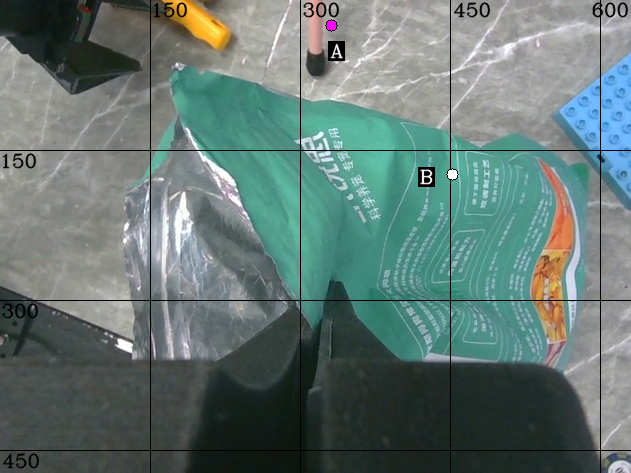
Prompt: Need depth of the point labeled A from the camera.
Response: 44.8 cm

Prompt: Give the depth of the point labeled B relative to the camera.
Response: 17.8 cm

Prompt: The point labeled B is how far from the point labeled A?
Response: 33.6 cm

